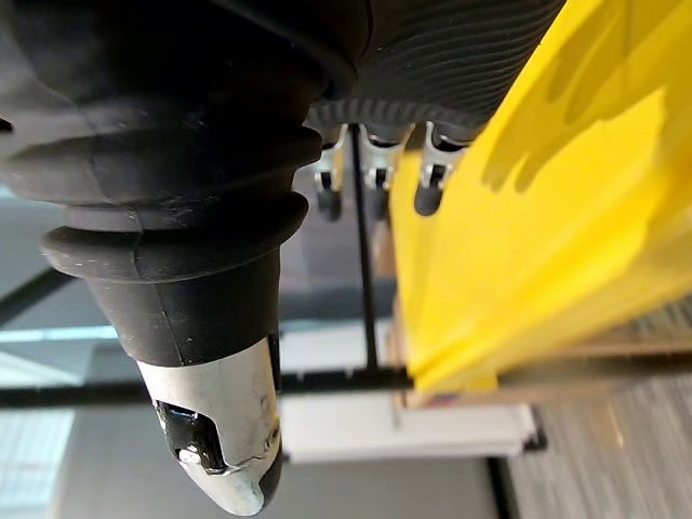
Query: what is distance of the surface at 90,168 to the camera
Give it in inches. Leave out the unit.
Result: 1.8
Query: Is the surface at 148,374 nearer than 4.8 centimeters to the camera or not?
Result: no
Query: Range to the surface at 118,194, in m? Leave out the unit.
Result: 0.047
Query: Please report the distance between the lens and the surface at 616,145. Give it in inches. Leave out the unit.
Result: 4.9
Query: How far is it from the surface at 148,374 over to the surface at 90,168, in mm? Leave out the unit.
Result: 49
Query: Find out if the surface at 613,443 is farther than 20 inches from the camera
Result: yes
